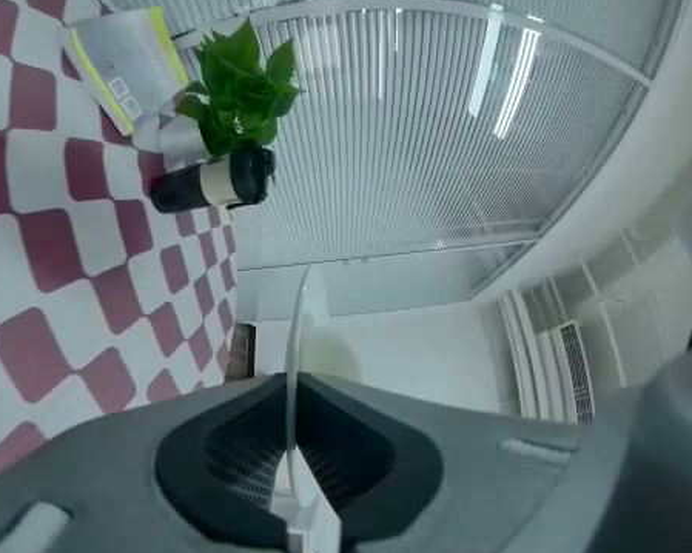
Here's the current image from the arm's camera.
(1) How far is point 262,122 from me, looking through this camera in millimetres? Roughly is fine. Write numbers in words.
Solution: Two hundred ninety-one millimetres
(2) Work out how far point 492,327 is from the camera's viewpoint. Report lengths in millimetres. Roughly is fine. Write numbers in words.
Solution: Two thousand four hundred seventy-three millimetres
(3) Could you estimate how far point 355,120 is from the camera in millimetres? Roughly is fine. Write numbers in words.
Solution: Five hundred ninety-eight millimetres
